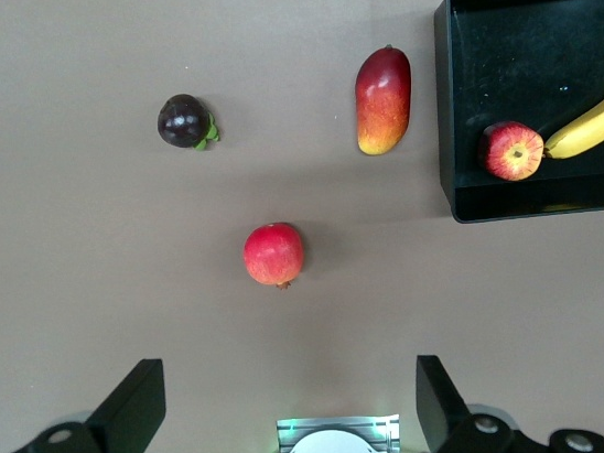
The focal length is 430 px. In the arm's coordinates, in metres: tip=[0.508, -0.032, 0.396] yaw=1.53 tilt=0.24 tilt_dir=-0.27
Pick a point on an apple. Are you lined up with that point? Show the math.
Apple: at (510, 148)
Going straight down, the gripper lands at: (328, 153)
Gap right in the image ≈ 0.207 m
Gap up in the image ≈ 0.015 m
Image right, in the arm's axes = (cos(yaw), sin(yaw)) = (cos(1.53), sin(1.53)) = (0.041, 0.999)
Image up, in the arm's axes = (-sin(yaw), cos(yaw)) = (-0.999, 0.041)
Move = gap right * image right + gap up * image up = 0.207 * (0.041, 0.999) + 0.015 * (-0.999, 0.041) = (-0.006, 0.207) m
Target = tip + move = (0.508, -0.032) + (-0.006, 0.207) = (0.502, 0.175) m
Distance to move = sqrt((-0.006)^2 + 0.207^2) = 0.207 m
Lined up (within 0.02 m)? 0.207 >= 0.02, so no
